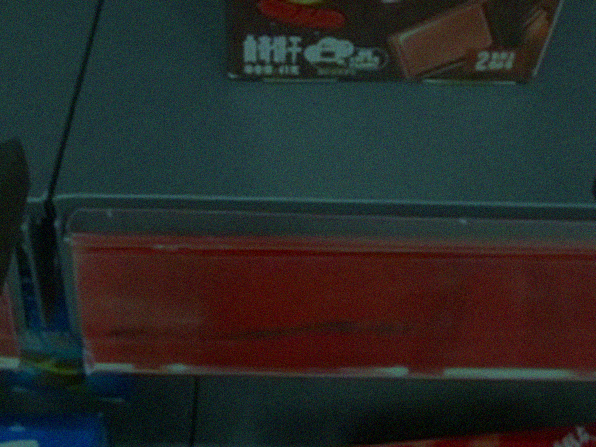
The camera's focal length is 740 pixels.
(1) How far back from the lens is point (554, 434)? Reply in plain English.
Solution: By my estimate, point (554, 434) is 44.9 cm from the camera.
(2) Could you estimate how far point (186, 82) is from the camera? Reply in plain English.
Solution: The range from the camera to point (186, 82) is 21.0 cm.
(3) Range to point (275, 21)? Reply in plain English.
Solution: The image puts point (275, 21) at a depth of 19.6 cm.
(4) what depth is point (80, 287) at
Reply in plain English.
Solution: The image puts point (80, 287) at a depth of 18.9 cm.
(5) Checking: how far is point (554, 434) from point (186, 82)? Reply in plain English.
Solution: The direct distance between point (554, 434) and point (186, 82) works out to 34.3 cm.
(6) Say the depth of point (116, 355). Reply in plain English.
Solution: The image puts point (116, 355) at a depth of 20.3 cm.
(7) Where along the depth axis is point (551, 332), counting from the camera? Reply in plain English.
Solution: By my estimate, point (551, 332) is 19.9 cm from the camera.
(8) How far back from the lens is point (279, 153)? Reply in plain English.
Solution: The distance between the camera and point (279, 153) comes out to 19.5 cm.
